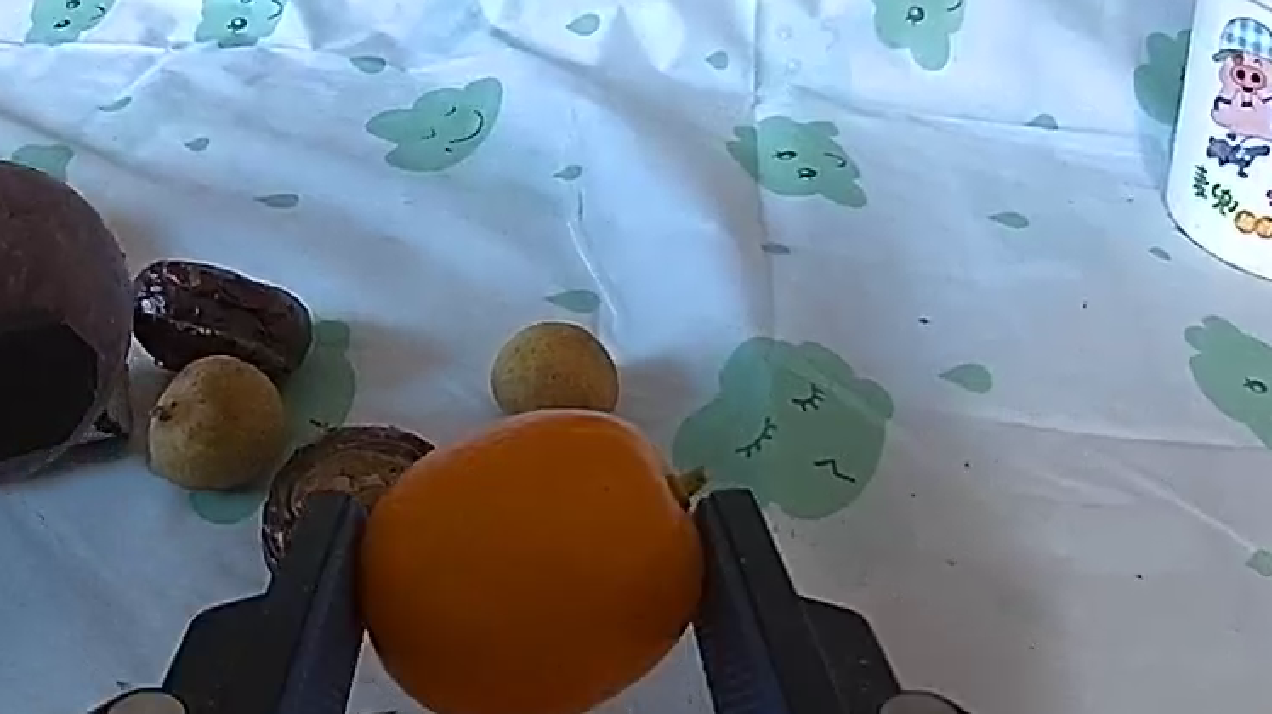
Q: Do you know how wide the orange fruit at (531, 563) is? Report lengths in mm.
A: Around 36 millimeters
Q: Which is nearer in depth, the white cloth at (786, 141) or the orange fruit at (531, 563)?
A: The orange fruit
